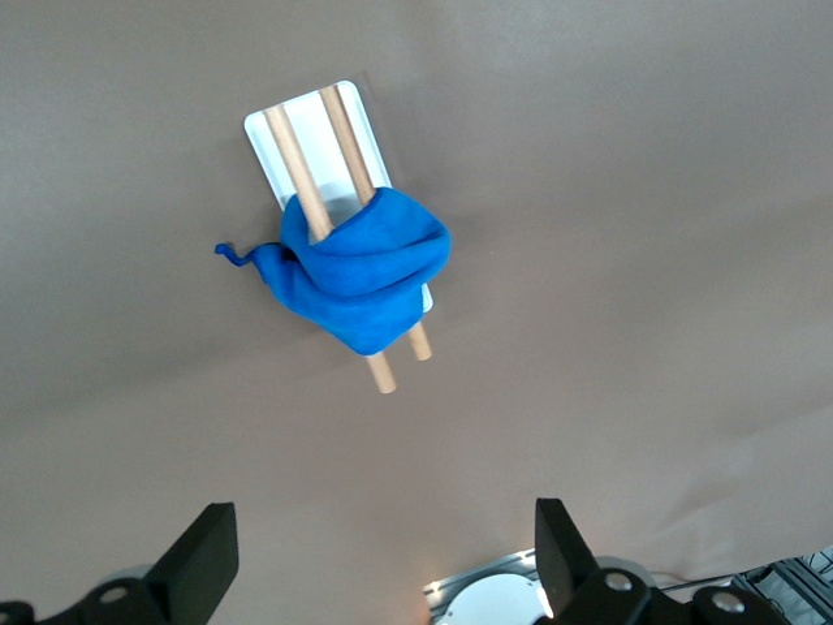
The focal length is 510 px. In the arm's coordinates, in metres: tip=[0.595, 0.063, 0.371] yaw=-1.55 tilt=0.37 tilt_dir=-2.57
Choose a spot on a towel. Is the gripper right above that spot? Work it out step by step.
Towel: at (354, 283)
Spot straight below the gripper: (342, 284)
Offset right in the picture ≈ 0.009 m
Offset up in the picture ≈ 0.000 m
Picture right, in the arm's axes = (cos(yaw), sin(yaw)) = (cos(-1.55), sin(-1.55)) = (0.021, -1.000)
Picture up, in the arm's axes = (-sin(yaw), cos(yaw)) = (1.000, 0.021)
Move = offset right * picture right + offset up * picture up = 0.009 * (0.021, -1.000) + 0.000 * (1.000, 0.021) = (0.000, -0.009) m
Goal = tip + move = (0.595, 0.063) + (0.000, -0.009) = (0.595, 0.054) m
Distance to move = sqrt(0.000^2 + (-0.009)^2) = 0.009 m
Lined up (within 0.02 m)? 0.009 < 0.02, so yes
